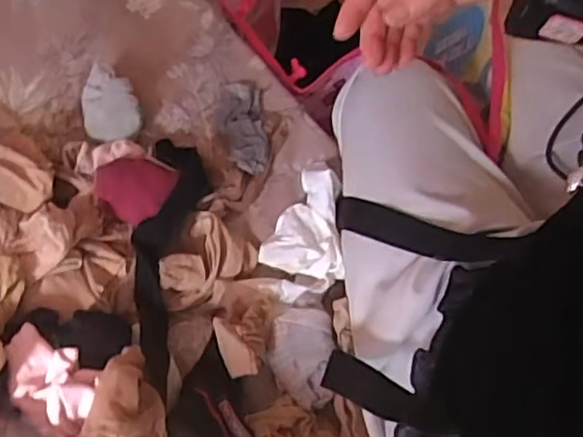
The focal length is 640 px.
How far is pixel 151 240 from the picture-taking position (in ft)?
1.94

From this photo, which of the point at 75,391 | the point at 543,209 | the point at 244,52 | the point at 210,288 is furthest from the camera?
the point at 244,52

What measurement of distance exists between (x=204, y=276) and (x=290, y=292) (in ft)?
0.27

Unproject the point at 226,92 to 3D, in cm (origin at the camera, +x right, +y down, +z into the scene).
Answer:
(-7.2, -13.6, 69.6)

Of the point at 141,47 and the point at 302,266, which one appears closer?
the point at 302,266

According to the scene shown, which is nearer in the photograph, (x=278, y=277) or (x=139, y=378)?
(x=139, y=378)

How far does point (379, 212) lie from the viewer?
0.57m

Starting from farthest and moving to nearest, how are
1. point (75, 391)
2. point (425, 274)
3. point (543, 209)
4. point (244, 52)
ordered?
point (244, 52) → point (543, 209) → point (425, 274) → point (75, 391)

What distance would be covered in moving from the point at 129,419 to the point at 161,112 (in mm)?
331

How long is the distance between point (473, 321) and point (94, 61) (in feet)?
1.53

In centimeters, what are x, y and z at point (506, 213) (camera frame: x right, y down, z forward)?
(17.5, -0.3, 55.2)

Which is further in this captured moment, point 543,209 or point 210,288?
point 543,209

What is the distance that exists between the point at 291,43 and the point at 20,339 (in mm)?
872

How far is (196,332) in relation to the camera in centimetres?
59.5

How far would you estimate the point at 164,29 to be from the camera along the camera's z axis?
28.51 inches

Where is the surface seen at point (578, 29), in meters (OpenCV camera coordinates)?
(0.200, -0.132, 0.488)

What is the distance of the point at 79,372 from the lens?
471 mm

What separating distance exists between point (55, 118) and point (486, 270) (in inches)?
17.48

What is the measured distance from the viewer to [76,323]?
0.50 m

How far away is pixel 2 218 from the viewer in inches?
20.84

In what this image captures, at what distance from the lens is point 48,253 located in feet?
1.70

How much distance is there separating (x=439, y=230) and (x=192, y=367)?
25.1 centimetres

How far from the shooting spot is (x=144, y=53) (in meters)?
0.71
